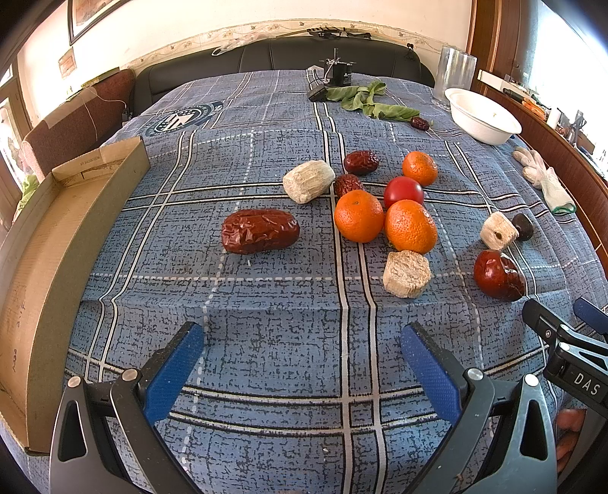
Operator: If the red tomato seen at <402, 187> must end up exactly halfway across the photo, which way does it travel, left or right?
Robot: left
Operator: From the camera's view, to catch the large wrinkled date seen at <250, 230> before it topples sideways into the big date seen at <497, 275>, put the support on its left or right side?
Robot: right
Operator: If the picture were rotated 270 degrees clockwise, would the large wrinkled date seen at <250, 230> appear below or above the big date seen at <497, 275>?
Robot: below
